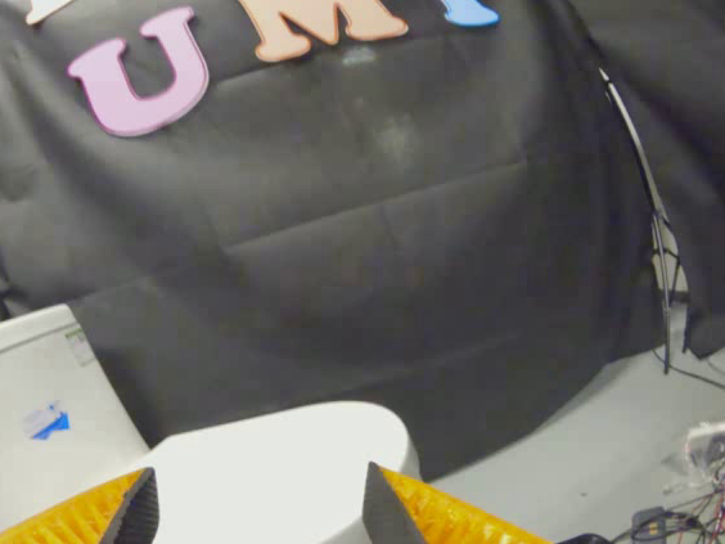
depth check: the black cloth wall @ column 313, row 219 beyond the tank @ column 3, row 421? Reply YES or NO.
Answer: YES.
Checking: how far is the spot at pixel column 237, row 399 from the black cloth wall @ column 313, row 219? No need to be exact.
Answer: Approximately 424 mm.
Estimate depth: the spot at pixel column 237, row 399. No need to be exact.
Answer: Approximately 760 mm.
